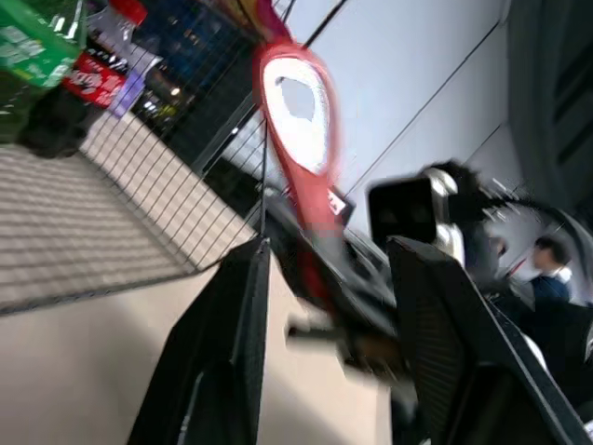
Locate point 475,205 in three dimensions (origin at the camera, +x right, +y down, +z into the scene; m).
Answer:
(0.090, -0.009, 0.182)

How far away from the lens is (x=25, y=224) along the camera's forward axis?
0.232 m

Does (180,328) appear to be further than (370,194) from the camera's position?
No

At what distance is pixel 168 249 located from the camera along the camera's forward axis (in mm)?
354

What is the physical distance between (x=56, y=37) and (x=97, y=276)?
0.538 ft

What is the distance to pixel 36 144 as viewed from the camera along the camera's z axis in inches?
12.24

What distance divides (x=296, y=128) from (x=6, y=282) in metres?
0.165

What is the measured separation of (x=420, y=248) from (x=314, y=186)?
0.162 feet

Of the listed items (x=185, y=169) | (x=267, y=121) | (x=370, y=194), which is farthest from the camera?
(x=185, y=169)

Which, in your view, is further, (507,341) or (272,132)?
(272,132)

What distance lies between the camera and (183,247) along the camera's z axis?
38.5 cm

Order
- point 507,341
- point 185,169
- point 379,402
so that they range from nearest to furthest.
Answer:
1. point 507,341
2. point 379,402
3. point 185,169

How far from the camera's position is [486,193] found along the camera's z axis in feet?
0.596

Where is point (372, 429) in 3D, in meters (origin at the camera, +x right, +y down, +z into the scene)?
(0.069, 0.187, 0.326)

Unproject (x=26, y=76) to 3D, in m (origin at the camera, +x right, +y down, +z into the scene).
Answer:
(-0.184, -0.099, 0.246)

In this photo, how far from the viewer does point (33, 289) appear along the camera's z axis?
18.9cm

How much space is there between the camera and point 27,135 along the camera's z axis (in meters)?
0.305

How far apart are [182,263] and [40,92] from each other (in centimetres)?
17.8

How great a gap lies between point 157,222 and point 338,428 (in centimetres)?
26.5

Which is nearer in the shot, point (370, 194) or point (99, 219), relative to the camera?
point (370, 194)

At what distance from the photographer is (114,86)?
31.5cm

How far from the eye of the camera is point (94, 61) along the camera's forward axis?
292mm
